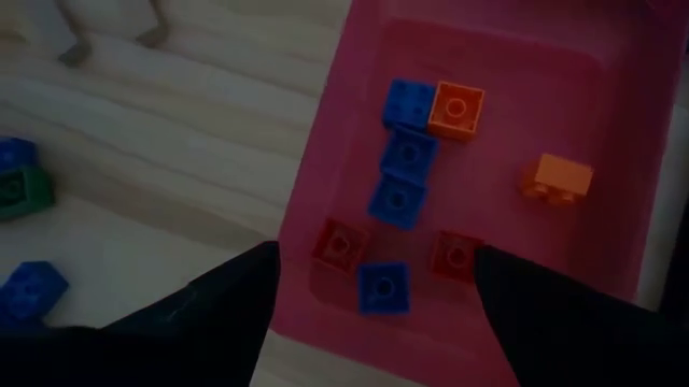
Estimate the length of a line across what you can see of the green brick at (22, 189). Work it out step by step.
Real size: about 3.7 cm
Opposite edges: (18, 169), (28, 213)
Apparent size = sqrt((28 - 18)^2 + (213 - 169)^2) = 45 px
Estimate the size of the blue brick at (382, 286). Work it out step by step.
Real size: about 3.3 cm
Opposite edges: (382, 264), (384, 314)
Apparent size = sqrt((384 - 382)^2 + (314 - 264)^2) = 50 px
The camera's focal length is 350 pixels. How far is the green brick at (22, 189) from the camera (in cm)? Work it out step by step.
Depth = focal length * real size / apparent size = 350 * 3.7 / 45 = 28.8 cm
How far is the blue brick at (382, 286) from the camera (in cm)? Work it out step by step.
Depth = focal length * real size / apparent size = 350 * 3.3 / 50 = 23.1 cm
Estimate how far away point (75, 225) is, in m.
0.295
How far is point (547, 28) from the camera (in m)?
0.258
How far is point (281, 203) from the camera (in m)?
0.274
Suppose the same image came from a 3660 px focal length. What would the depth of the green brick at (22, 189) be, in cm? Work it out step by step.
Depth = focal length * real size / apparent size = 3660 * 3.7 / 45 = 300.9 cm
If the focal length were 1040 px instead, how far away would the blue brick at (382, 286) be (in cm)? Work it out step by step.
Depth = focal length * real size / apparent size = 1040 * 3.3 / 50 = 68.6 cm
